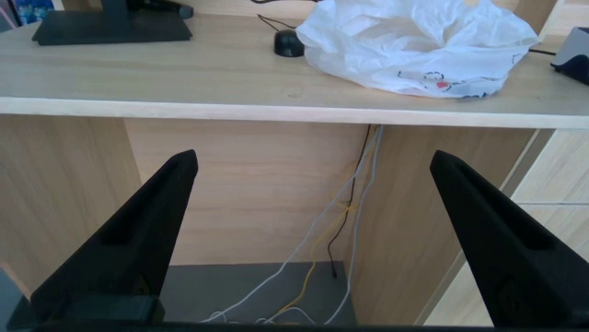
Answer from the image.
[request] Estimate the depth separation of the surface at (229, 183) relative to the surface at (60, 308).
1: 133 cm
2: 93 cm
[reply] 2
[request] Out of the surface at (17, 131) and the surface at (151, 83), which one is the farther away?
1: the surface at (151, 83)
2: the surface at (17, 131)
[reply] 2
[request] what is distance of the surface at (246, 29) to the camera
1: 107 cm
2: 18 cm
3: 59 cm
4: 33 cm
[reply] 3
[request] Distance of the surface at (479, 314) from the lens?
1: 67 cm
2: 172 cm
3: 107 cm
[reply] 1
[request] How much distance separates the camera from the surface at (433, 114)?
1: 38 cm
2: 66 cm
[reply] 1
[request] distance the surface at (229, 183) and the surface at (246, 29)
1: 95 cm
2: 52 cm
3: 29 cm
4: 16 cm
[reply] 2
